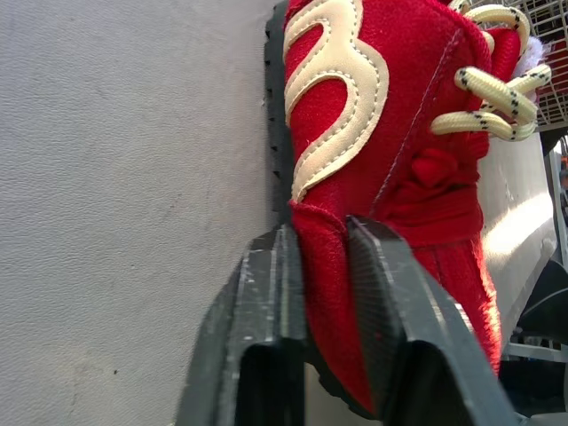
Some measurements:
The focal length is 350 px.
Operator: I need the actual distance from the spot at x=191, y=102 to the spot at x=295, y=126, not the on-screen one. [m] Round it. Number only.
Robot: 0.03
Operator: which of the spot at x=35, y=179 and the spot at x=302, y=43 does the camera see from farther away
Robot: spot at x=302, y=43
Operator: Need depth of the spot at x=209, y=260 from the camera. [m] Round it. Number only.
Robot: 0.10
Operator: Which would the camera see as farther away: the spot at x=295, y=126 or the spot at x=115, y=291?
Robot: spot at x=295, y=126
Operator: What distance separates the spot at x=115, y=73 from the camera? [m] Round it. Number only.
Robot: 0.09
Operator: distance from camera to the spot at x=191, y=102? [m] Round it. Number only.
Robot: 0.10
Operator: The spot at x=115, y=291 to the spot at x=35, y=179, how far? [m] Round it. Number only.
Robot: 0.03
